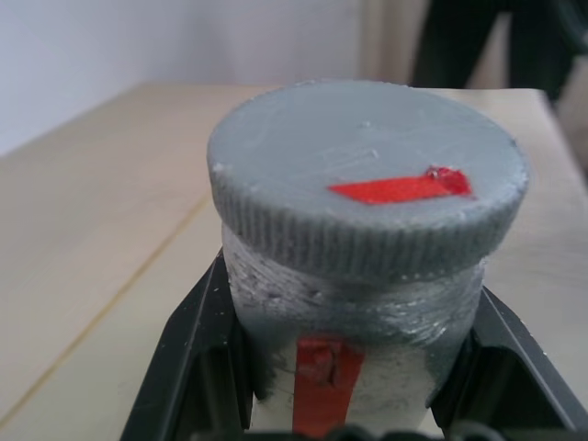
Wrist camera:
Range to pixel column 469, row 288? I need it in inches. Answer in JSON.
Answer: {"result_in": 2.2}
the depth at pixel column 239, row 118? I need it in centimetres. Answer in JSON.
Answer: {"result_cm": 6.1}
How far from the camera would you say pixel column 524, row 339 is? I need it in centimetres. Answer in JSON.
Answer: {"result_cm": 6.2}
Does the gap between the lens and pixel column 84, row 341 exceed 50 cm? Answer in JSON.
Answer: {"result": false}
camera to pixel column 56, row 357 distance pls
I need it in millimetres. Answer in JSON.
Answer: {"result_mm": 240}
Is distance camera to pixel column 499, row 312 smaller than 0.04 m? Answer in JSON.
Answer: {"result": false}
